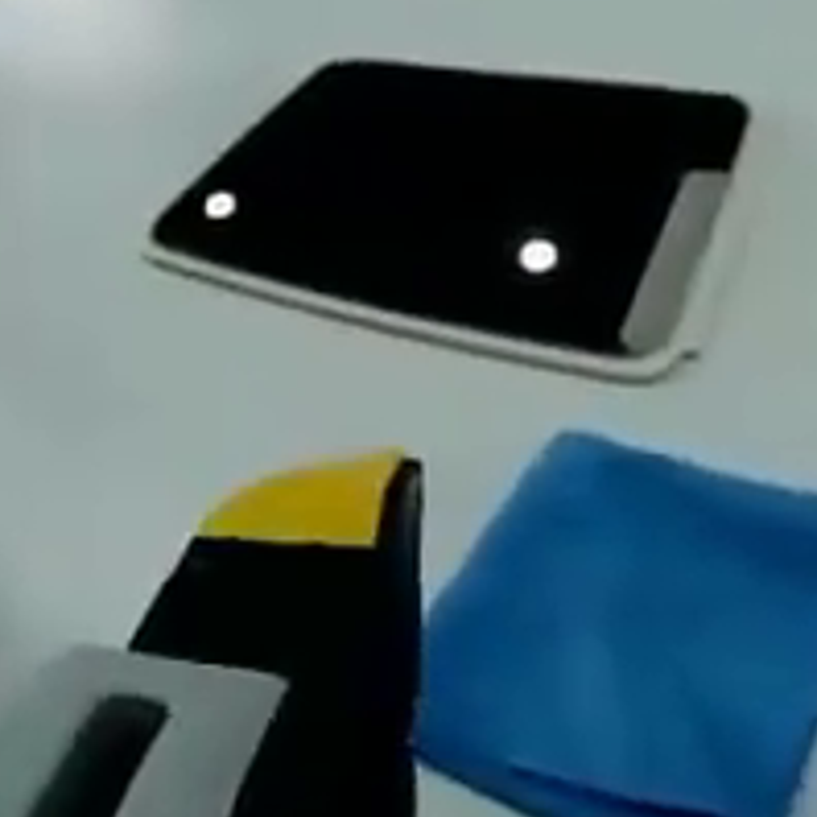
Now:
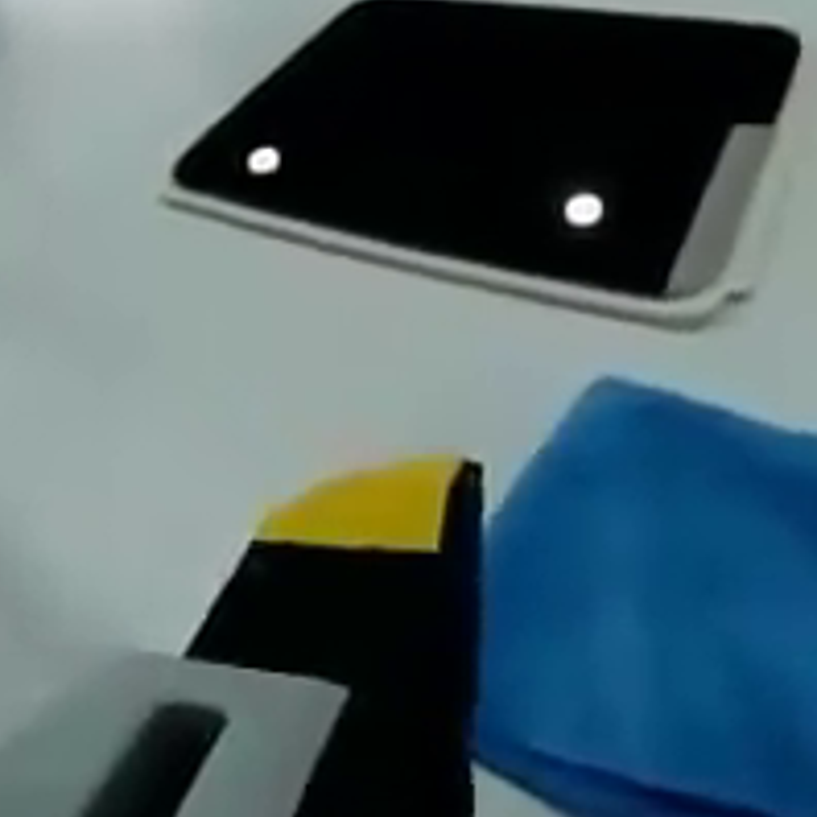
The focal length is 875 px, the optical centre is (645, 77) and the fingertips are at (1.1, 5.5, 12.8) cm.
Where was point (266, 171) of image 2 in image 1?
[223, 216]
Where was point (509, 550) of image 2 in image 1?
[479, 587]
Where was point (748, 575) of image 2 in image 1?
[704, 608]
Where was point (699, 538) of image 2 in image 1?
[656, 575]
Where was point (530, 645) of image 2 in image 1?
[500, 670]
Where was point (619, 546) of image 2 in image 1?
[582, 582]
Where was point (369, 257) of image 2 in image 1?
[338, 317]
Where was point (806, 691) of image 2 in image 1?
[758, 710]
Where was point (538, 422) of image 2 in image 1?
[501, 473]
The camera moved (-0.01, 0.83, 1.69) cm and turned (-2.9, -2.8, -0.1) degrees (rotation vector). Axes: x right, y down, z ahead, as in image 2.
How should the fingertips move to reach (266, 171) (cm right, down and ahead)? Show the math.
In image 1: (223, 216)
Lens distortion: too large to triangulate
Estimated depth ≈ 31.7 cm
Right of the camera ≈ -14.8 cm
Down from the camera ≈ 3.7 cm
Offset = (right, down, depth) − fingertips = (-14.8, 3.7, 31.7) − (1.1, 5.5, 12.8) = (-15.9, -1.8, 18.9) cm
Would the fingertips close on that exact spot? no
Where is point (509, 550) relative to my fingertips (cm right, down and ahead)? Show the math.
In image 1: (479, 587)
Lens distortion: too large to triangulate
Estimated depth ≈ 17.4 cm
Right of the camera ≈ -3.1 cm
Down from the camera ≈ 10.6 cm
Offset = (right, down, depth) − fingertips = (-3.1, 10.6, 17.4) − (1.1, 5.5, 12.8) = (-4.2, 5.1, 4.6) cm
Would the fingertips close on that exact spot? no
